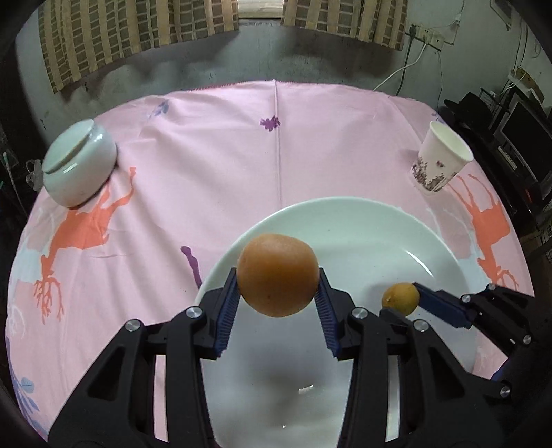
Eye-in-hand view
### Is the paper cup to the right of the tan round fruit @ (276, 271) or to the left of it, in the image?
Right

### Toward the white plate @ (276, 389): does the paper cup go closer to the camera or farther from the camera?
Closer

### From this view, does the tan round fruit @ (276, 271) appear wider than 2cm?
Yes

